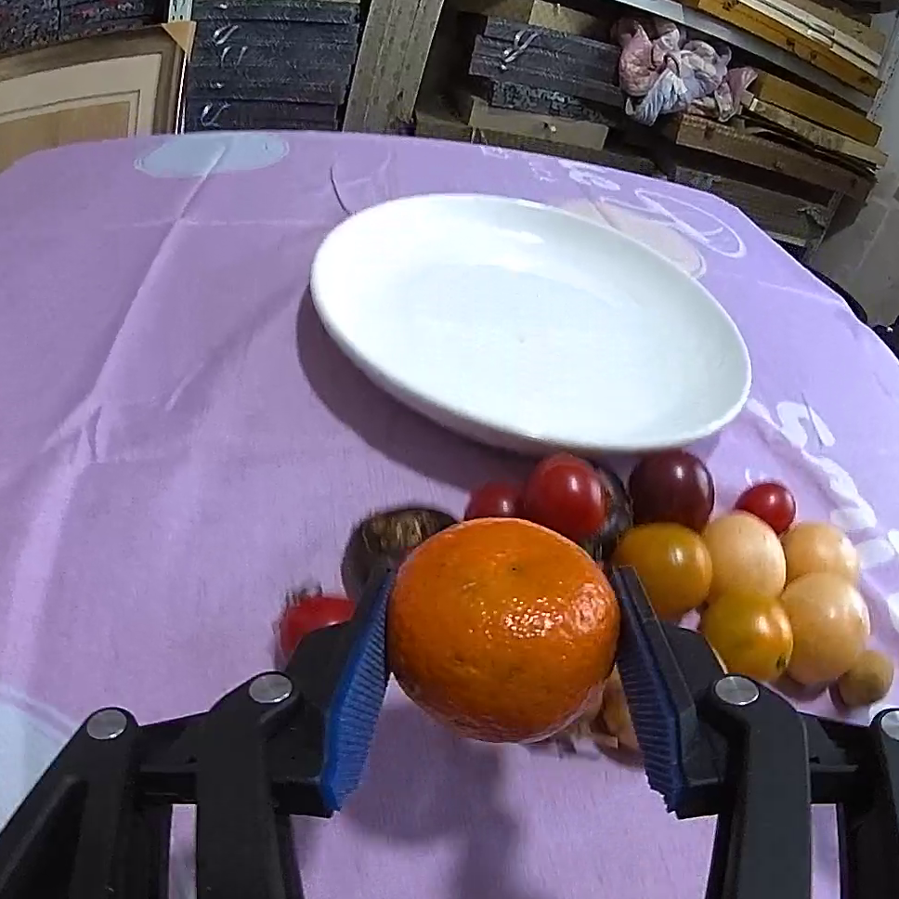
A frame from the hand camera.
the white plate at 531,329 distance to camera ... 32.6 centimeters
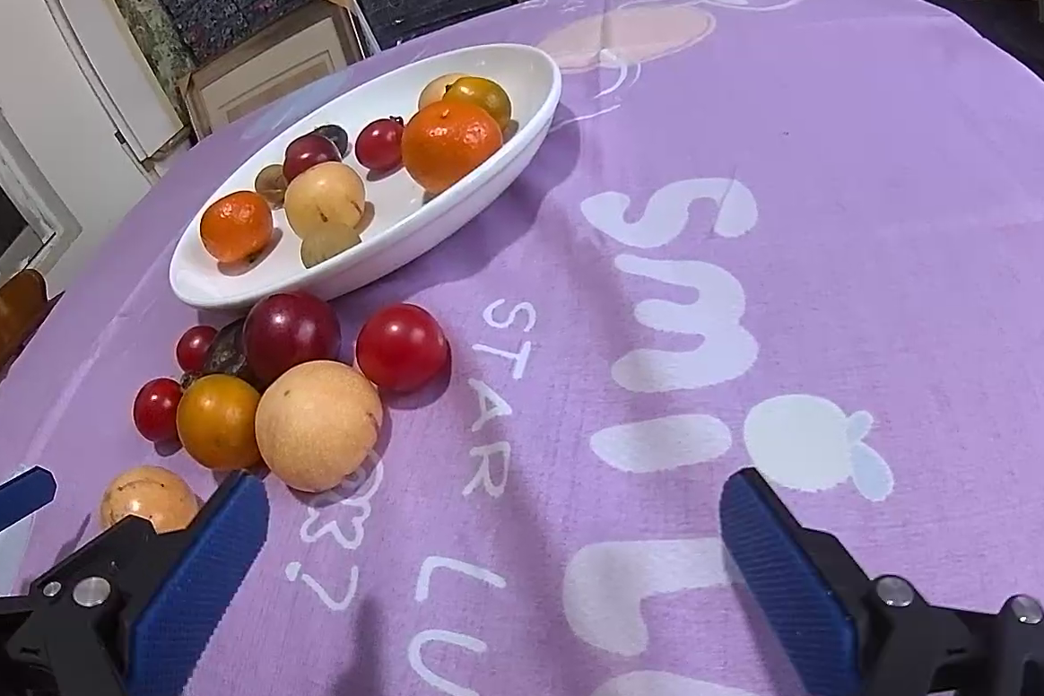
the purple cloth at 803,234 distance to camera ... 18.0 centimeters
